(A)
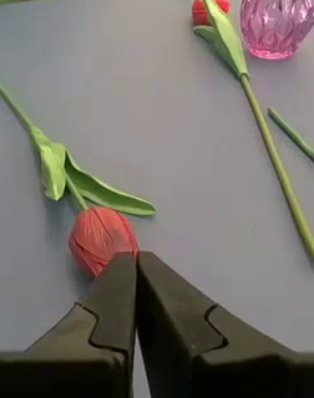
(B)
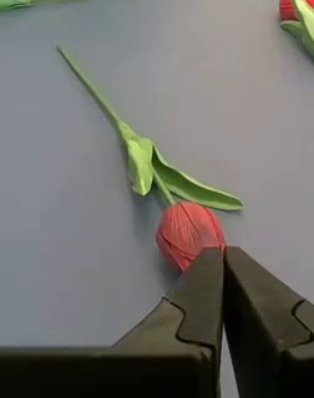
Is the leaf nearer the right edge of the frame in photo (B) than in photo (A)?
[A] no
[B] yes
[B]

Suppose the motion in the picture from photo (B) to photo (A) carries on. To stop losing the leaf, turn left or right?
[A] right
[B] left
[B]

